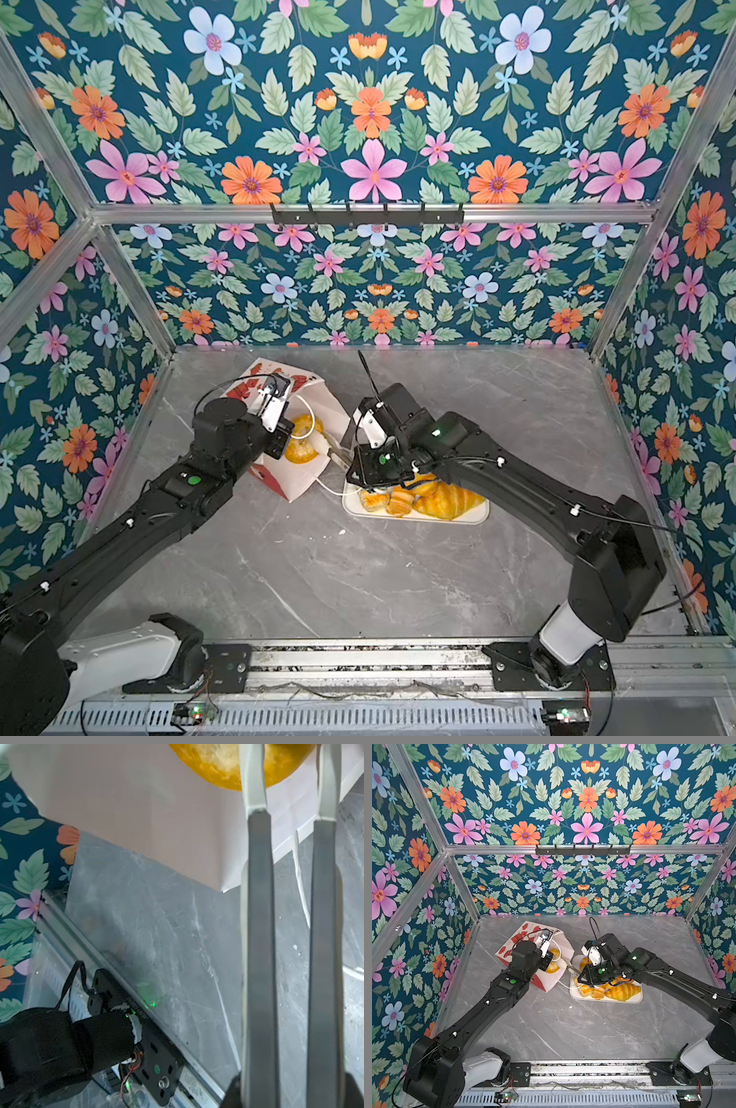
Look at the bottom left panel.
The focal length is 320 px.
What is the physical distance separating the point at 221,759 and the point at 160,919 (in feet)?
1.032

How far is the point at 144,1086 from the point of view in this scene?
467 millimetres

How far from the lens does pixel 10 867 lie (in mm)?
645

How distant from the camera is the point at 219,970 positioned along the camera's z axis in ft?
1.195

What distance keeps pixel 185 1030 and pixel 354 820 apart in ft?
0.980

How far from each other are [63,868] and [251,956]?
65.8 centimetres

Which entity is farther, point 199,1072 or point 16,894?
point 16,894

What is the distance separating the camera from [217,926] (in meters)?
0.362

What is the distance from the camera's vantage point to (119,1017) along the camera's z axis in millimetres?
461

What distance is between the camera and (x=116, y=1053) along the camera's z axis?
1.450ft

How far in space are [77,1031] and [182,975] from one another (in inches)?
5.12

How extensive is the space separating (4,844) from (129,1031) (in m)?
0.363

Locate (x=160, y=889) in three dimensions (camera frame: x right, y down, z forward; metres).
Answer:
(-0.021, -0.044, 0.433)

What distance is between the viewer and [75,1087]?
0.407 meters

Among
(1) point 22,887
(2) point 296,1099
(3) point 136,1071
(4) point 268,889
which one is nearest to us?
(4) point 268,889

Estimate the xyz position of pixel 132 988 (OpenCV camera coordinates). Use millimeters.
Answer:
(-59, 80, 495)

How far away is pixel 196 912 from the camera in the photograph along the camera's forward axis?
1.265 ft

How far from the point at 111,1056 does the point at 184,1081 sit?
91 mm

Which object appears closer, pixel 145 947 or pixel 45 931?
pixel 145 947

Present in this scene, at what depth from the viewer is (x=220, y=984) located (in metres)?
0.364

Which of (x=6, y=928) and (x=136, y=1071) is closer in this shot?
(x=136, y=1071)

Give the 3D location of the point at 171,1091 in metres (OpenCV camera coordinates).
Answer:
(-0.007, 0.188, 0.427)

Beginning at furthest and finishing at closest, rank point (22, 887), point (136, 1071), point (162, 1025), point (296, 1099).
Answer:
point (22, 887) > point (136, 1071) > point (162, 1025) > point (296, 1099)
